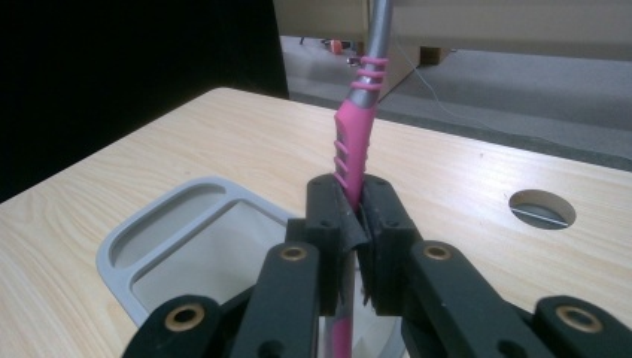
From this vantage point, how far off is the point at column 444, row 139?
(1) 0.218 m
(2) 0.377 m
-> (2) 0.377 m
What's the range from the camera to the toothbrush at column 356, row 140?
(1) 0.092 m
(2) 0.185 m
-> (1) 0.092 m
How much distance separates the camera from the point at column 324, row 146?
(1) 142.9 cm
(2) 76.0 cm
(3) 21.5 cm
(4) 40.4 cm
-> (4) 40.4 cm
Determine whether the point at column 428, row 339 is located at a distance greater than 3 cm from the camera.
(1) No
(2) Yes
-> (2) Yes
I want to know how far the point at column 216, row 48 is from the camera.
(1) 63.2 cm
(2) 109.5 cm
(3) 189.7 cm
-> (2) 109.5 cm
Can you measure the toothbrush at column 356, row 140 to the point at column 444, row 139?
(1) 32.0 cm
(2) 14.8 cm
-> (1) 32.0 cm
